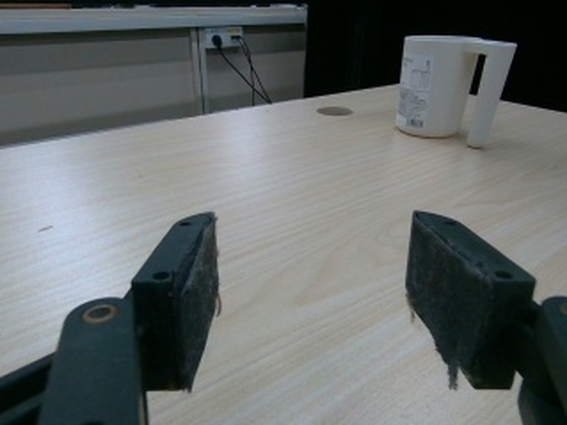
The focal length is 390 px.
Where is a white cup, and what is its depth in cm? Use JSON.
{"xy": [438, 82], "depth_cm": 38.4}
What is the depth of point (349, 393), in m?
0.15
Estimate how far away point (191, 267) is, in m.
0.08
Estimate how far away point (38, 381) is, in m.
0.06
